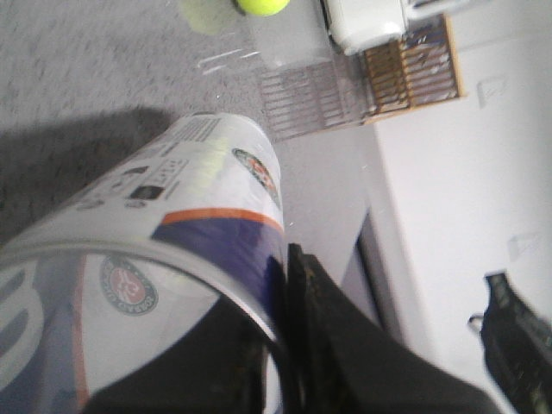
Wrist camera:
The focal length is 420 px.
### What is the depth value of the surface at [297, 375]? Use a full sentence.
From where the picture was taken, the surface at [297, 375] is about 90 mm away.

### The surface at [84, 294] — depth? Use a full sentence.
The estimated depth of the surface at [84, 294] from the camera is 138 mm.

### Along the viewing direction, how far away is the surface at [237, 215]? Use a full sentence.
The depth of the surface at [237, 215] is 114 mm.

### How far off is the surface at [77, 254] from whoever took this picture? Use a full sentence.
In camera coordinates, the surface at [77, 254] has a depth of 90 mm.

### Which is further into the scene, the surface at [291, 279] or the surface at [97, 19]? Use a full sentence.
Of the surface at [291, 279] and the surface at [97, 19], the one sitting further away is the surface at [97, 19].

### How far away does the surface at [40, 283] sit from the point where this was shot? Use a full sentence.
The depth at the surface at [40, 283] is 122 mm.

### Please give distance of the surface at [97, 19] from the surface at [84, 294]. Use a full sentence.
Going straight from the surface at [97, 19] to the surface at [84, 294] covers 167 mm.

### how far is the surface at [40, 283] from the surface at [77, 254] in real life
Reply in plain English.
Straight-line distance, the surface at [77, 254] to the surface at [40, 283]: 44 mm.

